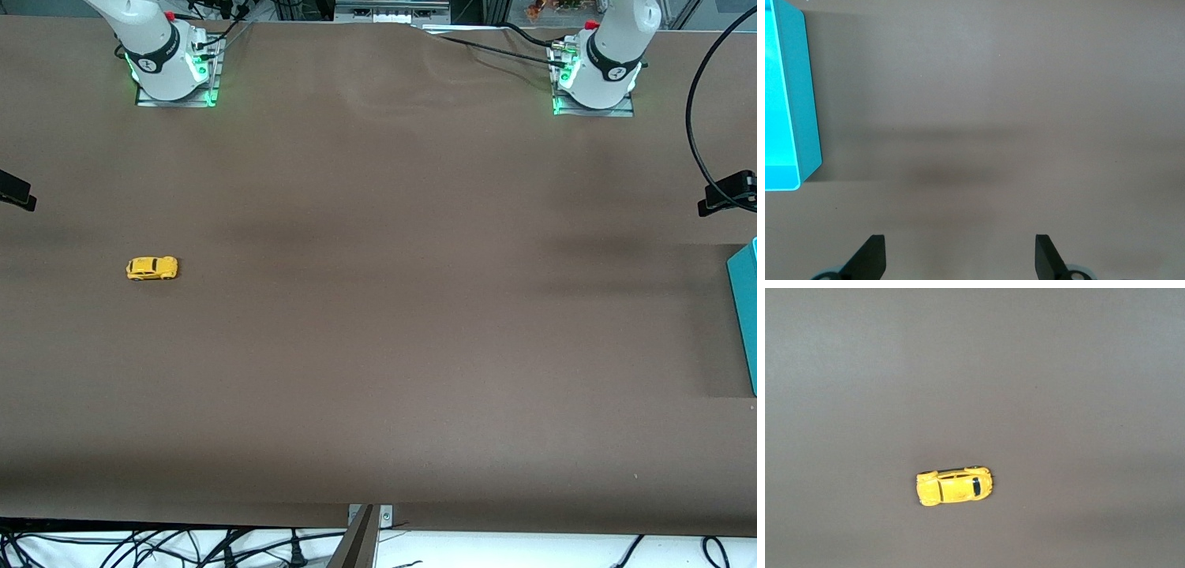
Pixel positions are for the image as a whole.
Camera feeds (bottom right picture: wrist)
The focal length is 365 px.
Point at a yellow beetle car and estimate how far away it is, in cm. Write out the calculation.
Position in the image: (953, 486)
Opposite edges: (916, 490), (993, 481)
Size in the image = √((993 - 916)² + (490 - 481)²) = 78 px
True size ≈ 10.8 cm
Distance = focal length × true size / size in the image = 365 × 10.8 / 78 = 50.5 cm
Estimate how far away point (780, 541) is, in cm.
55.8
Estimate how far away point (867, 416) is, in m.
0.51
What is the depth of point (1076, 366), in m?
0.48
